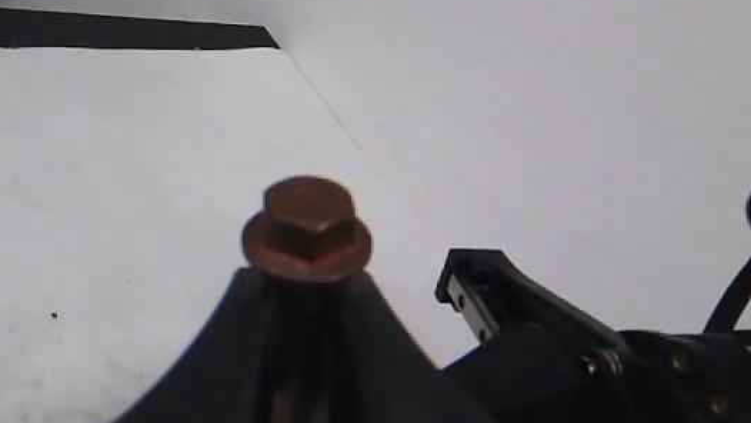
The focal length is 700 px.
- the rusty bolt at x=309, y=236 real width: 1.9 centimeters.
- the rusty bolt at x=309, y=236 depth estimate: 10.1 centimeters.
